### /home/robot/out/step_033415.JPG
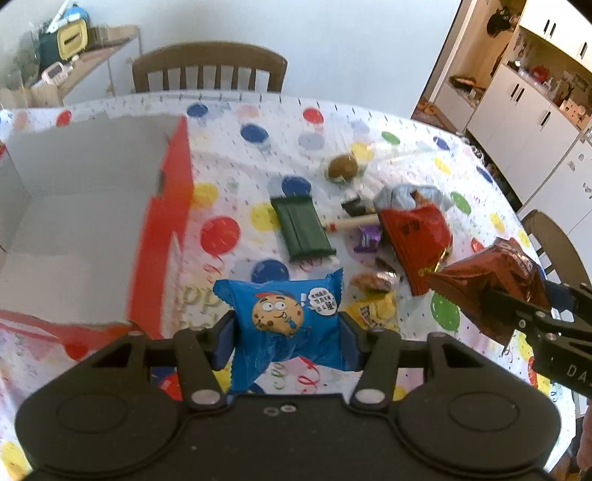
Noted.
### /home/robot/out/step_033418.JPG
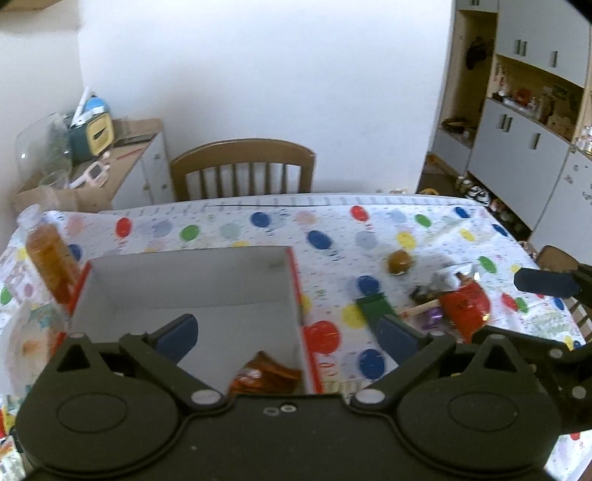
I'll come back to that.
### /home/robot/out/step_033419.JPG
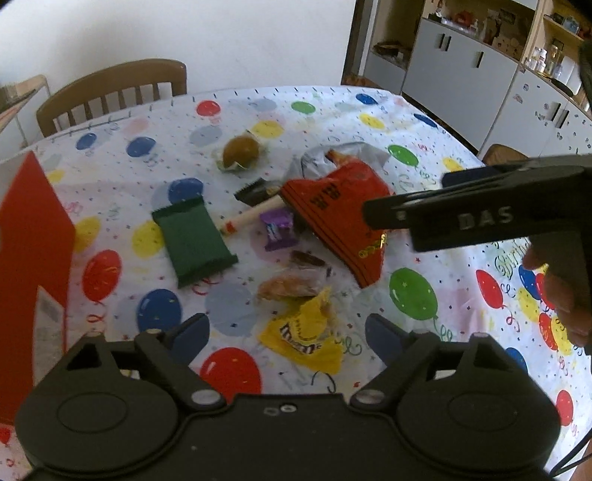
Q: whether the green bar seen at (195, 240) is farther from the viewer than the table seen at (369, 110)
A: no
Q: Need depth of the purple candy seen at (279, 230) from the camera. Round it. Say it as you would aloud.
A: twenty-three centimetres
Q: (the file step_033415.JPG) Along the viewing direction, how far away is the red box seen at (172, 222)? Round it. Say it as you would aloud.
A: twenty-three centimetres
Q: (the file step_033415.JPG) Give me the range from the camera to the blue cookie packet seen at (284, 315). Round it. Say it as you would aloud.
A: thirteen centimetres
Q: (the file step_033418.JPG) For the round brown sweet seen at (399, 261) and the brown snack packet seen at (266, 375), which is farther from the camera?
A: the round brown sweet
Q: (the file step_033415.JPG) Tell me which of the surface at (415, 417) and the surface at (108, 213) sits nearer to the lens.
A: the surface at (415, 417)
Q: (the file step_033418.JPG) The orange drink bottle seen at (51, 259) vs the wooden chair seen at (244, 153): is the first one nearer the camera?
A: yes
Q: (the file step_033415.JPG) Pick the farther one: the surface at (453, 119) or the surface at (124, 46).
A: the surface at (453, 119)
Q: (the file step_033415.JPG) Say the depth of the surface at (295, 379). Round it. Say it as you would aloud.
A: twenty-two centimetres
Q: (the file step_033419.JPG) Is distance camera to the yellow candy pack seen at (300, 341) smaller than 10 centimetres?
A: no
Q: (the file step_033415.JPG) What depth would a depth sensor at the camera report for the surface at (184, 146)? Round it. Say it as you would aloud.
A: twenty-five centimetres
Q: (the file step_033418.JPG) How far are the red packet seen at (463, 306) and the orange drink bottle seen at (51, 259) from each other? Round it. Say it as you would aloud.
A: sixty centimetres
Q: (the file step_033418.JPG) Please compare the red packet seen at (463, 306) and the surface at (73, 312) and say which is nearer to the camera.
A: the surface at (73, 312)
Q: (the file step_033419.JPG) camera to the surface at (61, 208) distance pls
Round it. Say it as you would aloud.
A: twenty centimetres
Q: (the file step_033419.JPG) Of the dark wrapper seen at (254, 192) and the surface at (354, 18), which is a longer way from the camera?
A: the surface at (354, 18)
